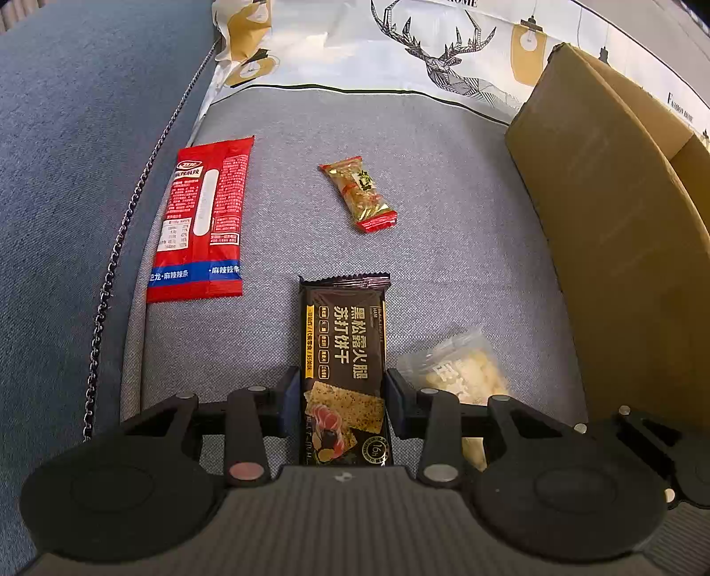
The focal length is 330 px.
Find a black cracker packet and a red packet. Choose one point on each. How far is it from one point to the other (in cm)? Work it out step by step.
Black cracker packet: at (346, 429), depth ~ 13.4 cm
Red packet: at (195, 262), depth ~ 18.5 cm
Difference in the image plane ~ 11.9 cm
Depth difference = 18.5 - 13.4 = 5.1 cm
Total distance = sqrt(difference in the image plane**2 + depth difference**2) = sqrt(11.9**2 + 5.1**2) = 12.9 cm
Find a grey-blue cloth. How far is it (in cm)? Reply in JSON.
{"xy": [100, 121], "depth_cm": 11.6}
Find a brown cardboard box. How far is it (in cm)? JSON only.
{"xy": [615, 174], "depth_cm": 15.0}
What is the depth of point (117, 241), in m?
0.151
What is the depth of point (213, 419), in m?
0.086
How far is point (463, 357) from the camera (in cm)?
15.8
